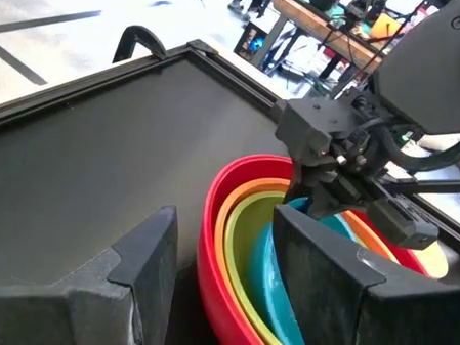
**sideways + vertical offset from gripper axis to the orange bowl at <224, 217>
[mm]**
right by 17 millimetres, down by 96 millimetres

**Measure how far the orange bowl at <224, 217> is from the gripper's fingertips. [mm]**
202 millimetres

